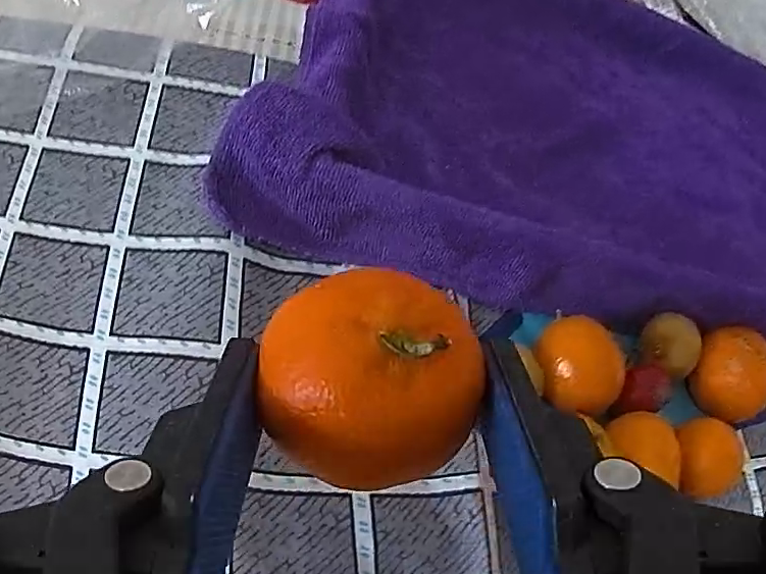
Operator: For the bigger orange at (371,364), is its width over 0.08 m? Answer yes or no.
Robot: No
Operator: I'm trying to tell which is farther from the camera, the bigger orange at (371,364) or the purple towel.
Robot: The purple towel
